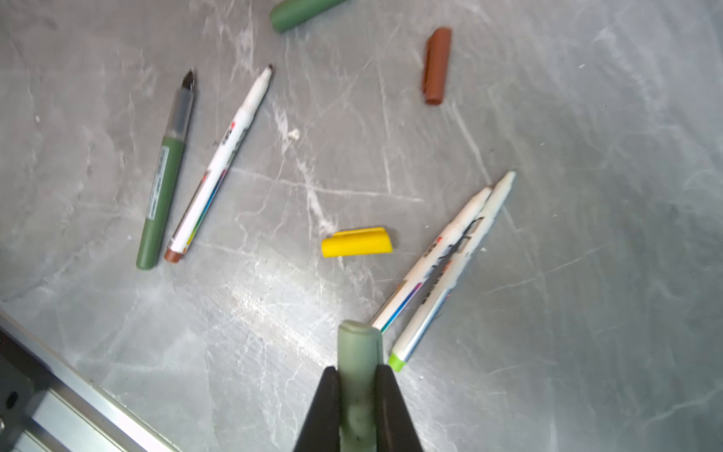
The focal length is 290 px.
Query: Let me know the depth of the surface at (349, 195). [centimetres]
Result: about 18 centimetres
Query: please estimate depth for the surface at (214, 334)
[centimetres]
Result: about 18 centimetres
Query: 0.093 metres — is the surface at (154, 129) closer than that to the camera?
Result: no
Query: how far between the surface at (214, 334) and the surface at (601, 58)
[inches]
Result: about 11 inches
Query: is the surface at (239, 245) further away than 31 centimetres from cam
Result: no
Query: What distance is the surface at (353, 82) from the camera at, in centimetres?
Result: about 18 centimetres
